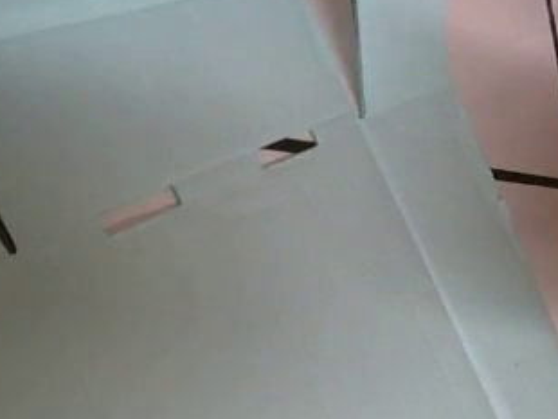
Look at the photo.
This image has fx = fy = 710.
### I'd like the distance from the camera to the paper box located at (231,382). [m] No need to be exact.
0.16 m.

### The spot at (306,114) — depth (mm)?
192 mm.

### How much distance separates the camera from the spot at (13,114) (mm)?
148 mm.

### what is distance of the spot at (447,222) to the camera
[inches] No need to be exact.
8 in.

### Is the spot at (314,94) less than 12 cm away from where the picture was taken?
No.

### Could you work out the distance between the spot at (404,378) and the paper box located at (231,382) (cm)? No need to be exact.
5 cm.

